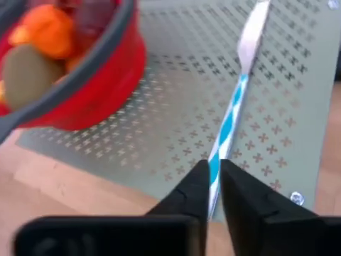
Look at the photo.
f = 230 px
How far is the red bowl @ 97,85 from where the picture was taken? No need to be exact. approximately 184 mm
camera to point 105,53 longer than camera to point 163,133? no
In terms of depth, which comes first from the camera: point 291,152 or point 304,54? point 291,152
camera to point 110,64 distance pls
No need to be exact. approximately 183 mm
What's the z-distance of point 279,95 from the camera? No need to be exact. approximately 173 mm
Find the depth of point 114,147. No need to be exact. approximately 223 mm
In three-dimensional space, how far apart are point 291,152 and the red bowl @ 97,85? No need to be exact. approximately 152 mm
